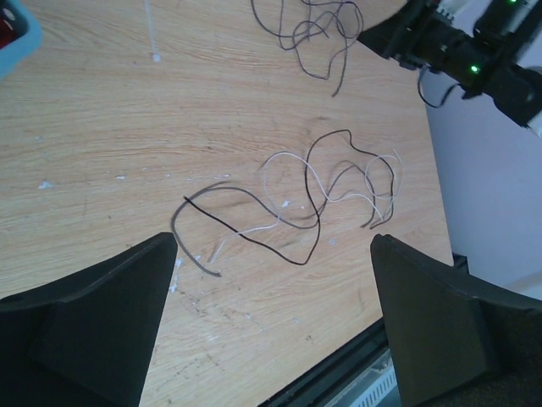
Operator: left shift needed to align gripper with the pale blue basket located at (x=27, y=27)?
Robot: Yep
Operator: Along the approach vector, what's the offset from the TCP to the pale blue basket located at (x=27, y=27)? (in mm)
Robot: Roughly 178 mm.
